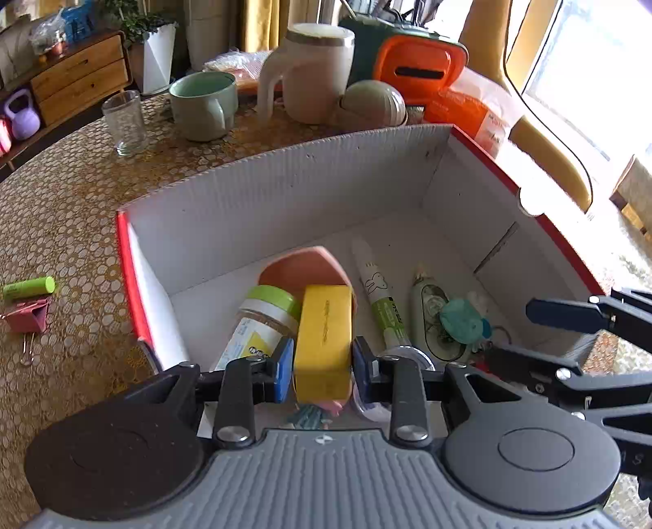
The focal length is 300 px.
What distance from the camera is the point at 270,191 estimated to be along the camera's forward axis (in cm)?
20.3

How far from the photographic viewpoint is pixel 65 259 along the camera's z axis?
0.24 m

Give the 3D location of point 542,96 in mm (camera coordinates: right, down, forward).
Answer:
(1894, -1505, 1794)

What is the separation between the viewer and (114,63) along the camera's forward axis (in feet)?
3.15

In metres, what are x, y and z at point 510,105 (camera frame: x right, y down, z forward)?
(0.275, -0.243, 0.338)

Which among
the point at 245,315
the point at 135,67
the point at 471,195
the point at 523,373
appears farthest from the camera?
the point at 135,67

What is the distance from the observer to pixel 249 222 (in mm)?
216

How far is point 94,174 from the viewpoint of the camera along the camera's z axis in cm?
30.5

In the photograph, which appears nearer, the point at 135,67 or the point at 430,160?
the point at 430,160

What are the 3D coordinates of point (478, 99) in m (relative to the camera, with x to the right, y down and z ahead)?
(0.230, -0.253, 0.358)

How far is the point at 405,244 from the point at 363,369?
0.656ft

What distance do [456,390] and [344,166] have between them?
0.605ft

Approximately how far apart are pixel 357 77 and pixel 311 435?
0.46m

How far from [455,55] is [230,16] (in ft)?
4.64

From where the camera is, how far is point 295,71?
0.32 m

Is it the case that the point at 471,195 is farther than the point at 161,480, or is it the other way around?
the point at 471,195

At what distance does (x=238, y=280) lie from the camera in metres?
0.25

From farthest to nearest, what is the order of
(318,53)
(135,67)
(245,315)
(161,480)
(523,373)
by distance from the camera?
(135,67)
(318,53)
(245,315)
(523,373)
(161,480)

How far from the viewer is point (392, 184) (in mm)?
266

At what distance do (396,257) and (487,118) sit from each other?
0.890 ft

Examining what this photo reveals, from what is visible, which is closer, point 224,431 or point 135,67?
point 224,431

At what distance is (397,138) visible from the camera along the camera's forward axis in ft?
0.73

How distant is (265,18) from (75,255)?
1.53 m
